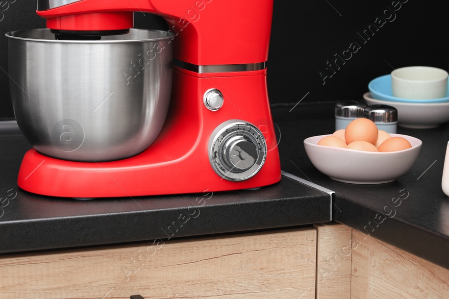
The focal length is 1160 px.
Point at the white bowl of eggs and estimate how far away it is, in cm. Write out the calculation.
Location: (362, 154)
Edges: (306, 151), (419, 154)
Size in pixels = sqrt((419 - 306)^2 + (154 - 151)^2) = 113 px
True size ≈ 15.0 cm
Depth = focal length * true size / size in pixels = 1160 * 15.0 / 113 = 154.0 cm
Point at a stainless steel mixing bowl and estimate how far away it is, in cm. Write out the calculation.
Location: (90, 91)
Edges: (10, 89), (170, 93)
Size in pixels = sqrt((170 - 10)^2 + (93 - 89)^2) = 160 px
True size ≈ 20.2 cm
Depth = focal length * true size / size in pixels = 1160 * 20.2 / 160 = 146.4 cm
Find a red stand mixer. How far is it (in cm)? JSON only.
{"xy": [147, 71], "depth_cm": 147.0}
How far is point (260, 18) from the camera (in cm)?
153.6
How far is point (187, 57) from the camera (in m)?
1.536
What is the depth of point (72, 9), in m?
1.459
